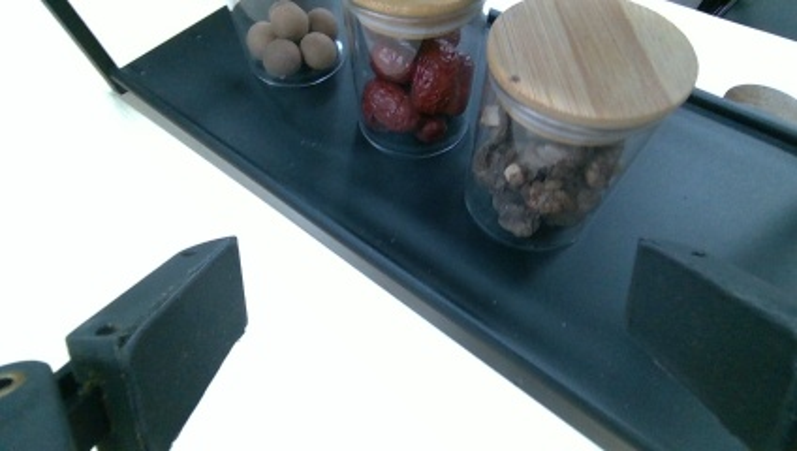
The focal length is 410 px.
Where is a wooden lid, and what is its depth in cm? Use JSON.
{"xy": [593, 61], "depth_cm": 13.3}
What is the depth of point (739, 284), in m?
0.070
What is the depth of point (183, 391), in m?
0.071
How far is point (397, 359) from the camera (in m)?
0.177
